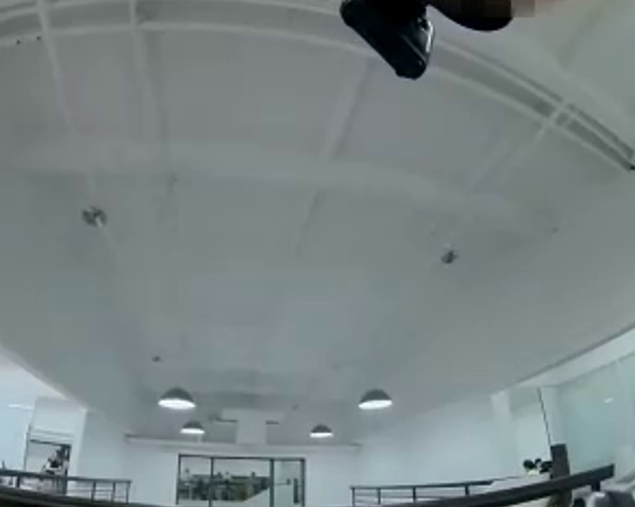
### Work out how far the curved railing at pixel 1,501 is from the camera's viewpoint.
Close to 1.9 ft.

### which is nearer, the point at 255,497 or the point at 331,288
The point at 331,288 is closest.

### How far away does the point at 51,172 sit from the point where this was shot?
Looks like 8.3 ft.

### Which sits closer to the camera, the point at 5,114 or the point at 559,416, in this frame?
the point at 5,114

